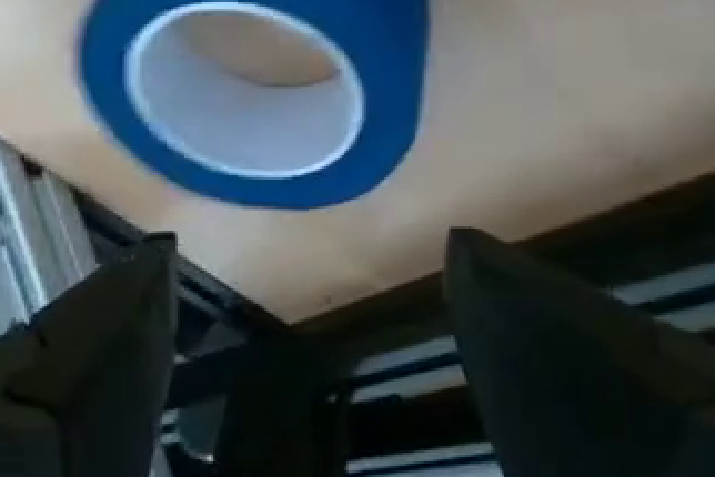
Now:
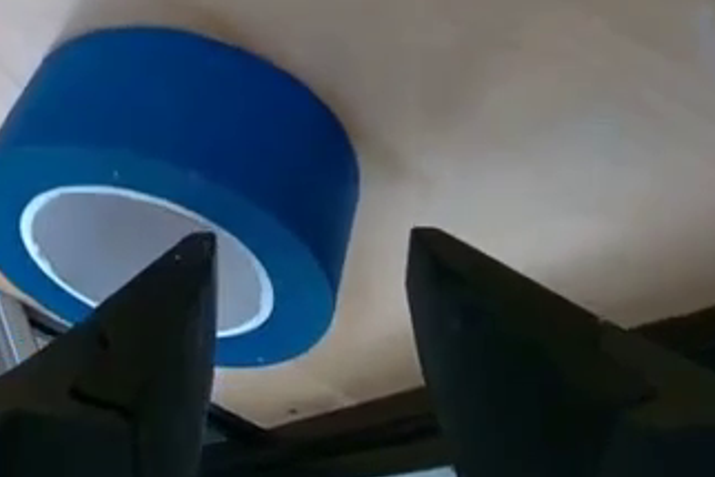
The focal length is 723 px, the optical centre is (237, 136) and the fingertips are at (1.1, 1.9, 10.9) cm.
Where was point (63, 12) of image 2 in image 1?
out of view
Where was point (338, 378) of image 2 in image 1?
[376, 260]
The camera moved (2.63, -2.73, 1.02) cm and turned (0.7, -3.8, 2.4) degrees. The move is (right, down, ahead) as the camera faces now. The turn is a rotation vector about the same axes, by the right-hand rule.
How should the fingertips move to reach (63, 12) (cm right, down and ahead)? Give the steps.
Same point in image 1: out of view, so can't triangulate
Depth by eye ≈ 10.8 cm
Right of the camera = (x − centre x) × depth ÷ focal length = (63 − 237) × 10.8 ÷ 723 = -2.6 cm
Down from the camera = (y − centre y) × depth ÷ focal length = (12 − 136) × 10.8 ÷ 723 = -1.9 cm
Offset = (right, down, depth) − fingertips = (-2.6, -1.9, 10.8) − (1.1, 1.9, 10.9) = (-3.7, -3.8, -0.1) cm
Would the fingertips close on that exact spot? no
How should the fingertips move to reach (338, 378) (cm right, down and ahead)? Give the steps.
Same point in image 1: (376, 260)
Lens distortion: small
Without the rotation = (376, 260) rotated by (-0.7, 3.8, -2.4) degrees = (432, 264)
Parallax in y = 264 − 378 = -114 px
Pixels from centre = 264 − 136 = 128 px
Depth = (focal length × move down − pixels from centre × move ahead) ÷ parallax = (723 × (-2.73) − 128 × 1.02) ÷ (-114) = (-1973.79 − 130.56) ÷ (-114) = -2104.35 ÷ (-114) = 18.5 cm
Right of the camera = (x − centre x) × depth ÷ focal length = (338 − 237) × 18.5 ÷ 723 = 2.6 cm
Down from the camera = (y − centre y) × depth ÷ focal length = (378 − 136) × 18.5 ÷ 723 = 6.2 cm
Offset = (right, down, depth) − fingertips = (2.6, 6.2, 18.5) − (1.1, 1.9, 10.9) = (1.5, 4.3, 7.6) cm
Would the fingertips close on that exact spot? no
